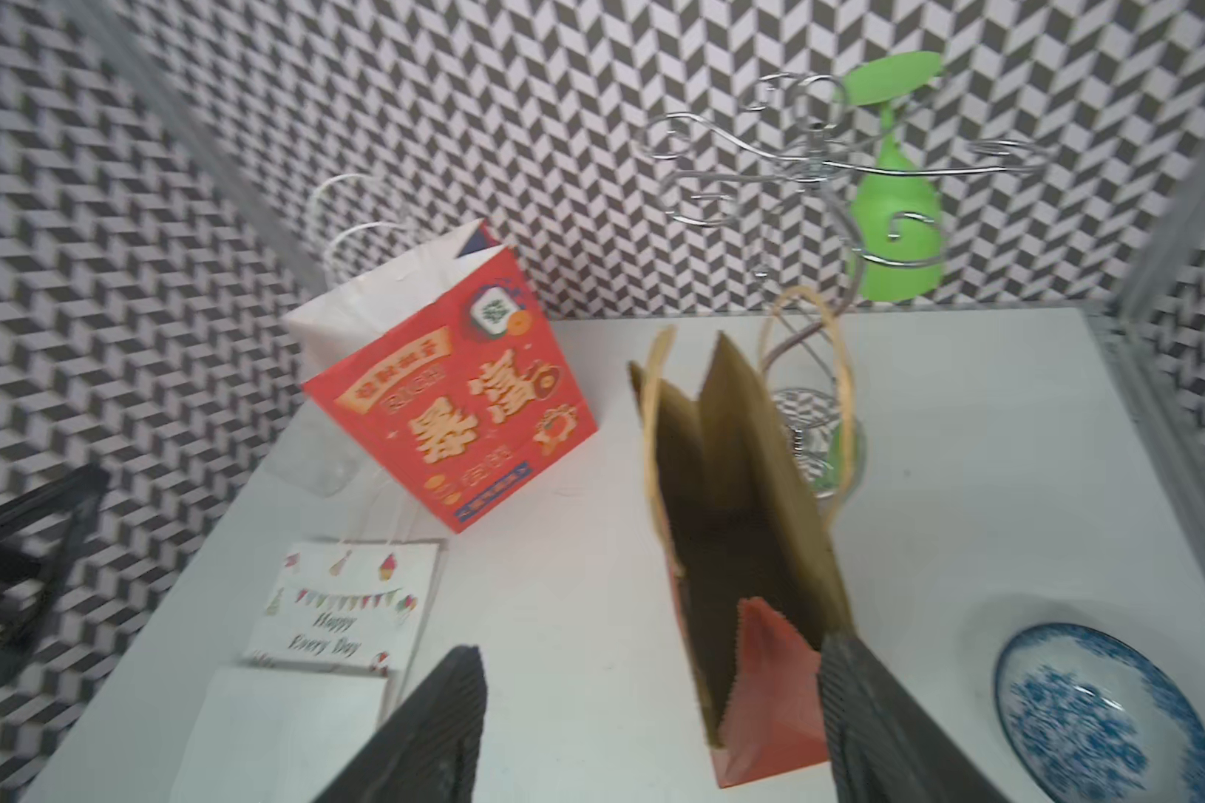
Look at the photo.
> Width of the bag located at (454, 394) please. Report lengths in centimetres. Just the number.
21.5
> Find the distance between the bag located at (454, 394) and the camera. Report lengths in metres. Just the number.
0.507
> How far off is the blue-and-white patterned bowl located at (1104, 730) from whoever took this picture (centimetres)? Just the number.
35.5
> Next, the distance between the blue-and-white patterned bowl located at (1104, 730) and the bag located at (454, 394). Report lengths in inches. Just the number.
22.9
